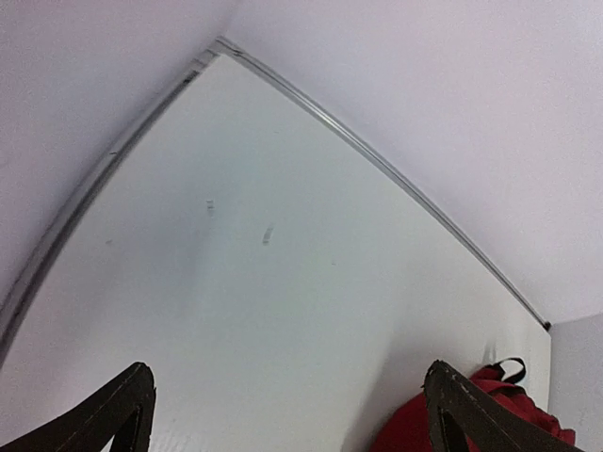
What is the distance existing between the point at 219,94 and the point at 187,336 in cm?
25.8

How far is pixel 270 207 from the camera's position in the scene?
0.328 meters

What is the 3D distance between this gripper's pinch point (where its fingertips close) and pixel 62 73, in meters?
0.174

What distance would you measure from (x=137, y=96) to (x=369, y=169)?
0.311 metres

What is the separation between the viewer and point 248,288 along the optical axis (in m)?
0.285

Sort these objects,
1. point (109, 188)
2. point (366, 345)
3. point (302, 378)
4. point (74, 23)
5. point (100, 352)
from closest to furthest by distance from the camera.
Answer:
point (74, 23) → point (100, 352) → point (109, 188) → point (302, 378) → point (366, 345)

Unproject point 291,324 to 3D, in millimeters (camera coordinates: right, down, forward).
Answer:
(-2, 99, 295)

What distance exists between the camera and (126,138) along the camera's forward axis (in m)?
0.268

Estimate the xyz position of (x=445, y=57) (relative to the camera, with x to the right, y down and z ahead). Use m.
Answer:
(0.185, -0.198, 0.327)

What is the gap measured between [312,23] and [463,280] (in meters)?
0.459

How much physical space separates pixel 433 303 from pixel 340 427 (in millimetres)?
231

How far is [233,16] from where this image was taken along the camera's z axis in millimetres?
365

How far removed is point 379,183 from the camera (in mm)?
437

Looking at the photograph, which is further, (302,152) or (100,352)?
(302,152)

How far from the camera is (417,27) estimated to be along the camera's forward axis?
12.21 inches

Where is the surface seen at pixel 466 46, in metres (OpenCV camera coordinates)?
(0.205, -0.206, 0.304)

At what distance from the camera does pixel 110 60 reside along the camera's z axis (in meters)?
0.162

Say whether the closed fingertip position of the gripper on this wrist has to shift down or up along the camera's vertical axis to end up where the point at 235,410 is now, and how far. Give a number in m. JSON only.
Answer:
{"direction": "down", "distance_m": 0.110}

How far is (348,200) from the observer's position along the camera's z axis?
1.287ft

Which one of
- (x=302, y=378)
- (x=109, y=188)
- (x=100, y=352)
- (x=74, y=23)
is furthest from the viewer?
(x=302, y=378)

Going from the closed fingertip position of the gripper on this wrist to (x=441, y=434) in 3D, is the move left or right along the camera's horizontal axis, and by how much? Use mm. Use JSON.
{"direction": "right", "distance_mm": 45}

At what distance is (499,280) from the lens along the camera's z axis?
2.051 ft

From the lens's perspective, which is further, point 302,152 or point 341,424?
point 302,152

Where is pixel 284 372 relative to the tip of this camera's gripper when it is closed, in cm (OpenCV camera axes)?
(-0.9, 8.9, 18.0)

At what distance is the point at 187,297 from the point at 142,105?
19.0cm

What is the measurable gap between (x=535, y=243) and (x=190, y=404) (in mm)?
652
